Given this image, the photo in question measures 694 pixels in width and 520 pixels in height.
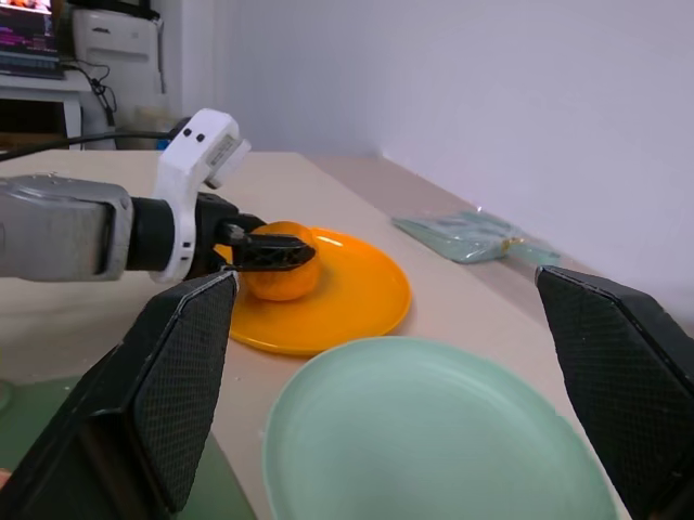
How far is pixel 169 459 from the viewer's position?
2.58 inches

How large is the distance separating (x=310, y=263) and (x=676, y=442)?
316mm

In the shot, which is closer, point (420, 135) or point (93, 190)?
point (93, 190)

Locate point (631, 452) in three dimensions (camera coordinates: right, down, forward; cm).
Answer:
(4.7, 3.1, 6.8)

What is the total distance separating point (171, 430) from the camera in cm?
6.6

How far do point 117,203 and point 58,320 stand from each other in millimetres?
125

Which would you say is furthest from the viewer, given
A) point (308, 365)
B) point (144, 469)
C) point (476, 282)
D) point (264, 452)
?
point (476, 282)

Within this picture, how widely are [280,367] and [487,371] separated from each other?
150 mm

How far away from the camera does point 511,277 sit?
1.588 ft

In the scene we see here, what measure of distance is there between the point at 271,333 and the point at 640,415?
0.286 metres

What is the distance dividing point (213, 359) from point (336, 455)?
0.189 metres

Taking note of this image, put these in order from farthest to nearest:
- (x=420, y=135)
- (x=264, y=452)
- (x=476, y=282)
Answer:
(x=420, y=135), (x=476, y=282), (x=264, y=452)

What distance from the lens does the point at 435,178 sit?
727 millimetres

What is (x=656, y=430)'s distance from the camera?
2.49 inches

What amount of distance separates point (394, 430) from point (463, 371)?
3.03 inches

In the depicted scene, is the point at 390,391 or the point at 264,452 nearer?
the point at 264,452

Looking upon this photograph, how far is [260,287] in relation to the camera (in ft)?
1.166

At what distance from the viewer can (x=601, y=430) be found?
3.00 inches

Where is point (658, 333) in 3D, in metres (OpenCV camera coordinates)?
(0.049, 0.011, 0.066)

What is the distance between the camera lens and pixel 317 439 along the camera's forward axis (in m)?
0.254

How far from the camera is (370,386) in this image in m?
0.296

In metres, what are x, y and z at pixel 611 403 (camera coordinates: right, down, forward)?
(0.046, 0.025, 0.073)

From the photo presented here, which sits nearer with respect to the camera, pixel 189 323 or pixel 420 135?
pixel 189 323
